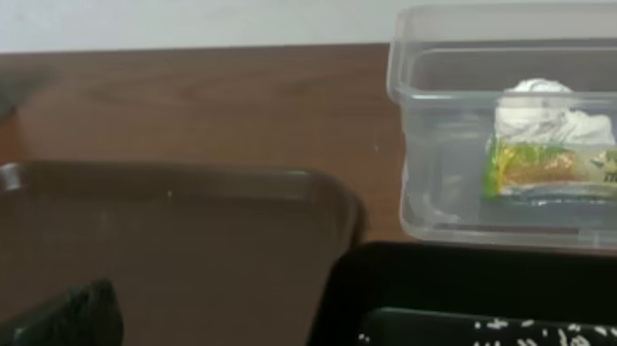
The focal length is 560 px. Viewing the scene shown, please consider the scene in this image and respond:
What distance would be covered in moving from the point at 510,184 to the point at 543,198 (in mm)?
21

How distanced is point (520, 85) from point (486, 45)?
0.041 meters

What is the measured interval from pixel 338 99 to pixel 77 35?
343 mm

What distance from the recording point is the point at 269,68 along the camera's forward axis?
581 mm

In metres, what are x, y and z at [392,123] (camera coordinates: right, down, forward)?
(0.070, -0.041, 0.463)

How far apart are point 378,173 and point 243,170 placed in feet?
0.317

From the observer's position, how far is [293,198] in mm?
397

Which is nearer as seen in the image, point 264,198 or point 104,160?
point 264,198

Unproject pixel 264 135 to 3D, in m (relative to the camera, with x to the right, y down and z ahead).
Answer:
(-0.035, -0.031, 0.473)

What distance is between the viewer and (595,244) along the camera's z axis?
0.314 meters

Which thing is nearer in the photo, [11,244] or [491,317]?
[491,317]

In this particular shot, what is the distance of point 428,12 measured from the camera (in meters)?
0.381

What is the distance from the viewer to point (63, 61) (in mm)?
660

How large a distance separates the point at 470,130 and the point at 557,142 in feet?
0.193

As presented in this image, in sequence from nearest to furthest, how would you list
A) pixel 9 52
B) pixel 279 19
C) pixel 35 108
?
1. pixel 35 108
2. pixel 279 19
3. pixel 9 52

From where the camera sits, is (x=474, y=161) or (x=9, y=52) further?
(x=9, y=52)

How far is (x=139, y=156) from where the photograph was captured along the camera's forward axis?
472 millimetres

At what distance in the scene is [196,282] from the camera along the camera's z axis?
348 millimetres

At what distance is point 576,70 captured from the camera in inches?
14.57

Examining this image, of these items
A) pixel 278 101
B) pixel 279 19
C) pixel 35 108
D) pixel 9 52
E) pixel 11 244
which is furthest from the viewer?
pixel 9 52

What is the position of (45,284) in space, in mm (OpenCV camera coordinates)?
(-154, 65, 366)

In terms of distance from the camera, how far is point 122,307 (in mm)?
342

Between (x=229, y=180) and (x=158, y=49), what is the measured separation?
0.308 m
